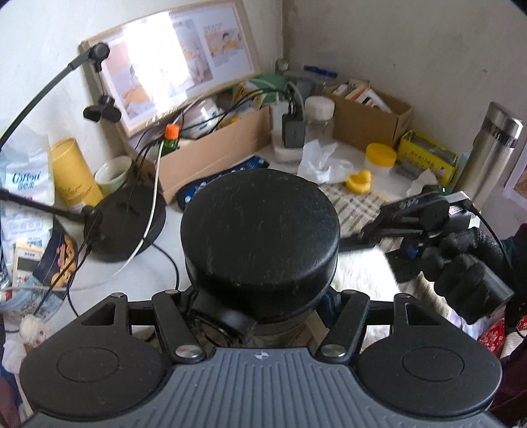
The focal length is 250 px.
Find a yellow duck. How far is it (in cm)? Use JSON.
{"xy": [359, 181], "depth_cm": 40.7}
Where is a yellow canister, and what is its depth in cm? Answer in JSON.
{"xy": [72, 171], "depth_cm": 32.3}
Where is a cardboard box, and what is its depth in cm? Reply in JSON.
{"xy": [214, 155], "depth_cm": 43.4}
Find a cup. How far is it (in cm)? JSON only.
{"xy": [114, 171], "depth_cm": 44.9}
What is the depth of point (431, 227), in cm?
19.8
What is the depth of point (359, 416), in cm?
3.7
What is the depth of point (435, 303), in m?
0.26
